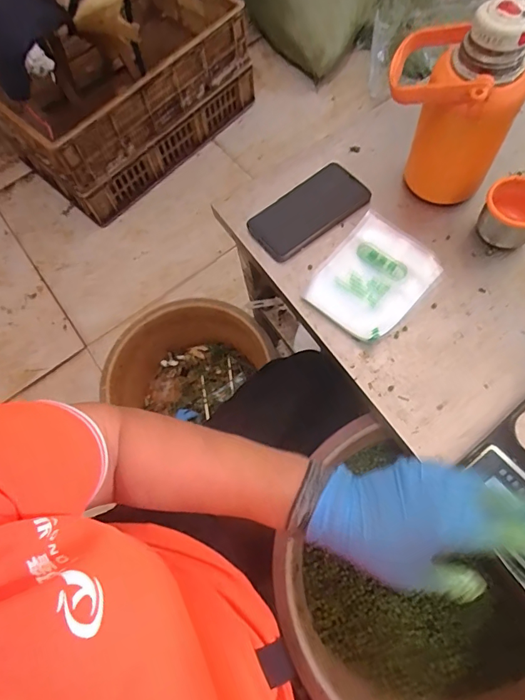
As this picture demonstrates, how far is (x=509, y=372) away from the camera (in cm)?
46.9

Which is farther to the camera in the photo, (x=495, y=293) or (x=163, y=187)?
(x=163, y=187)

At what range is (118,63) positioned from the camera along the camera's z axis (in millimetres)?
1237

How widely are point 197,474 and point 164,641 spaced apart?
11.1cm

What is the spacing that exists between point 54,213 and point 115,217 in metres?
0.21

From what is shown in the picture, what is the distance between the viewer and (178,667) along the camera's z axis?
0.868 feet

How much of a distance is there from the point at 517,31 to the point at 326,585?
1.963ft

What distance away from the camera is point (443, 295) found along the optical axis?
516mm

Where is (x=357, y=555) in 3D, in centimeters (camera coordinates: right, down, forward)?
(6.8, 14.6, 31.3)

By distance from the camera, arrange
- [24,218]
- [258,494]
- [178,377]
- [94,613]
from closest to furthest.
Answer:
[94,613] → [258,494] → [178,377] → [24,218]

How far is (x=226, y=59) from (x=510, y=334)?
1.11m

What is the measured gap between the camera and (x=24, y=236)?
50.89 inches

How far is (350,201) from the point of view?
0.58 m

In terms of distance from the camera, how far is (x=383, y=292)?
0.52 metres

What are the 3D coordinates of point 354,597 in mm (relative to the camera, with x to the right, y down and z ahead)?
(111, 297, 530)

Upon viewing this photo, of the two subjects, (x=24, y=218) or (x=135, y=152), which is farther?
(x=24, y=218)

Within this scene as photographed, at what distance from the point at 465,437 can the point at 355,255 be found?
0.792 ft

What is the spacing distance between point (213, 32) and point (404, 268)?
3.186 feet

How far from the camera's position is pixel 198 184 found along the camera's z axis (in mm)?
1271

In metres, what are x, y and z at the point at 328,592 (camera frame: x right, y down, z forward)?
(0.078, 0.286, 0.521)

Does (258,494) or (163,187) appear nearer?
(258,494)

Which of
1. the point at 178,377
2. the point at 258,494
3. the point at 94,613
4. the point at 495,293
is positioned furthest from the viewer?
the point at 178,377

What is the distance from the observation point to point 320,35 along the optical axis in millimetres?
1339
